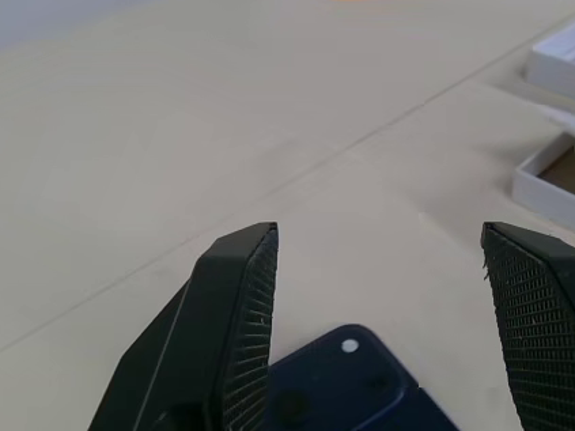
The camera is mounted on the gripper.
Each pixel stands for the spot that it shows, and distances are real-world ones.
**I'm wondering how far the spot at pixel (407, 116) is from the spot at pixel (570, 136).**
10.1 centimetres

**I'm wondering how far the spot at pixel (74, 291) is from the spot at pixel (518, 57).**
33.7 centimetres

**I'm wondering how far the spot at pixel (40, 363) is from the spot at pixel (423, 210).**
19.5 centimetres

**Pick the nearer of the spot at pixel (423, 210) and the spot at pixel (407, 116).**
The spot at pixel (423, 210)

